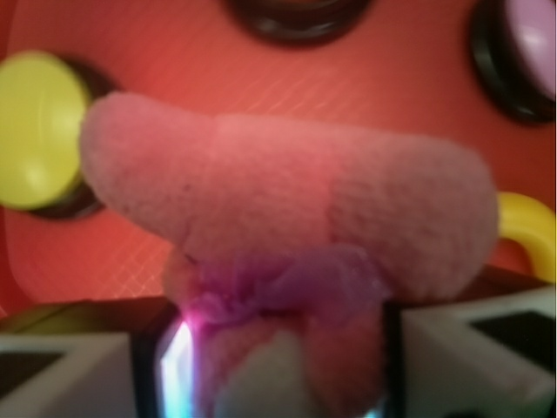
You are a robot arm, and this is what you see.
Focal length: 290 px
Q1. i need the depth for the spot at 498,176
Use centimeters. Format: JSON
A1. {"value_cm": 15.4}

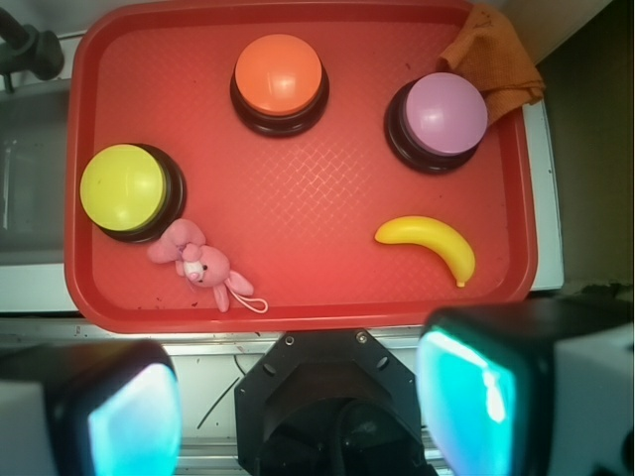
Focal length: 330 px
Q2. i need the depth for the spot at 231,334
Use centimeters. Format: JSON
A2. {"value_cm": 28.2}

